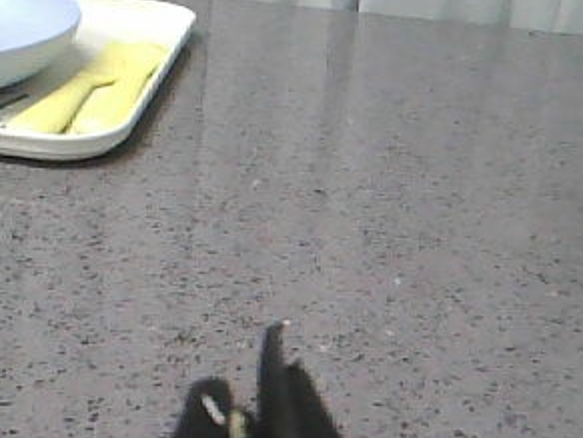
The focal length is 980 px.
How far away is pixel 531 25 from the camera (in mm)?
727

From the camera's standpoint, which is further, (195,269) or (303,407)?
(195,269)

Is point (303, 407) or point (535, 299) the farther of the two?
point (535, 299)

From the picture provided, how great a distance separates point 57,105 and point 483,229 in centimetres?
20.7

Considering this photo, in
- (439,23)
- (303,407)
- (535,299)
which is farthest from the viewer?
(439,23)

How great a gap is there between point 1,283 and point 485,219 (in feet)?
0.652

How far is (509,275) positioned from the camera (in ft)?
1.208

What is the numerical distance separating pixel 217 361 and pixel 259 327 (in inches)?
0.95

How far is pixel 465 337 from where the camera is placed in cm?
32.5

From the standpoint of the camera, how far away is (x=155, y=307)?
31.8cm

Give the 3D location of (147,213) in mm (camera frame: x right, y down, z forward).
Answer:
(-56, -2, 380)

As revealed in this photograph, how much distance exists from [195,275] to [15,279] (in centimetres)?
6.1

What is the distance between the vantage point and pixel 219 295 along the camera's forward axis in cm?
32.9

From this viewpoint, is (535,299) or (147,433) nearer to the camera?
(147,433)

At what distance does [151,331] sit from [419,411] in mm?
84

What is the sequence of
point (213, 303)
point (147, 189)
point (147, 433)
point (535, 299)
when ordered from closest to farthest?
1. point (147, 433)
2. point (213, 303)
3. point (535, 299)
4. point (147, 189)

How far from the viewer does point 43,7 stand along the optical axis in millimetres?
562

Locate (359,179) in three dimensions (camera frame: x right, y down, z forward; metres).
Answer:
(0.030, -0.018, 0.436)

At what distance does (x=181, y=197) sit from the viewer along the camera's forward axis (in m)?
0.397

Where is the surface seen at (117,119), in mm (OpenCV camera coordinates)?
(-80, -46, 448)

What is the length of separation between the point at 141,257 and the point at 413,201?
130mm

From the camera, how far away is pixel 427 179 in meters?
0.444

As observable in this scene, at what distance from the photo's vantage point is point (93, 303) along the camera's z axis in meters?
0.316
